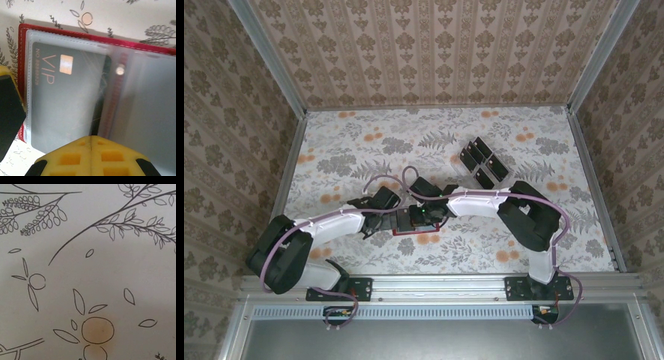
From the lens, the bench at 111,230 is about 9.1 cm away.
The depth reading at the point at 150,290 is 8.8 cm.
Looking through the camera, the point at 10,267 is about 10.2 cm away.
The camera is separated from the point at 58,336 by 9.7 cm.
